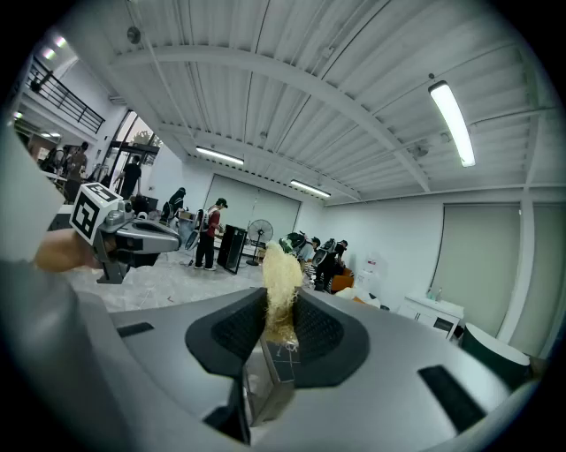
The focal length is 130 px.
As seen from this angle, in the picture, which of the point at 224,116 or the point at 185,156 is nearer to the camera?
the point at 224,116

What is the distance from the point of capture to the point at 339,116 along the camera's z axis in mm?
1430

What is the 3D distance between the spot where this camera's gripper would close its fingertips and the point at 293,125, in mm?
2409

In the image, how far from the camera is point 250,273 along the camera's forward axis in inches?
133.09

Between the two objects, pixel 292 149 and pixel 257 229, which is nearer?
pixel 292 149

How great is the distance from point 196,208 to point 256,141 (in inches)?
128.38

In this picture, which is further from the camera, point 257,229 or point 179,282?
point 257,229

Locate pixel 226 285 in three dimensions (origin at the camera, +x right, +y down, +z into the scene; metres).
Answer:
(-1.109, 1.210, 2.364)

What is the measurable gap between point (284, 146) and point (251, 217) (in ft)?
9.597

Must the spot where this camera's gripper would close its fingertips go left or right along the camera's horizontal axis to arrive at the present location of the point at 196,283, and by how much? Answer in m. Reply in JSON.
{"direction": "left", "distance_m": 1.550}

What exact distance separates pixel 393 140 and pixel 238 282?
368.5 cm

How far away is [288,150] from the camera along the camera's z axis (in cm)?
263.0

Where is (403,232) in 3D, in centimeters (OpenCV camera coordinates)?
(268.0, 19.2, 237.9)

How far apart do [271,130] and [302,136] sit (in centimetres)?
56.4

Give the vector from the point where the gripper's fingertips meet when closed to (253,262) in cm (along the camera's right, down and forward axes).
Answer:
(-97.3, 120.7, 408.2)

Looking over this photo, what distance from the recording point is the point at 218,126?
218.9 centimetres

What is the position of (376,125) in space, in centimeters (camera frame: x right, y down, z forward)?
(113.9, -121.0, 121.8)

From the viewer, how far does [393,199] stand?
278.6cm

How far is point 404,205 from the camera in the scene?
97.00 inches

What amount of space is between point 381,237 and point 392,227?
37.3cm

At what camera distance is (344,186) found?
3466mm

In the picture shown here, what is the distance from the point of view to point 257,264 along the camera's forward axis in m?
4.270

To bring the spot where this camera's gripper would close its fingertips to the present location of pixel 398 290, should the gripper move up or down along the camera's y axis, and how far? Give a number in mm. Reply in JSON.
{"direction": "down", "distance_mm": 1352}

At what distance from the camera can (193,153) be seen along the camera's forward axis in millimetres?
3662

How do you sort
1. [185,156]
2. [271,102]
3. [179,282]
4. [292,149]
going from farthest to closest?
1. [185,156]
2. [292,149]
3. [179,282]
4. [271,102]

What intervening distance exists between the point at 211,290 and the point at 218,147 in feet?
11.036

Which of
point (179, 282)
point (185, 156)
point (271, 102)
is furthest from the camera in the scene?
point (185, 156)
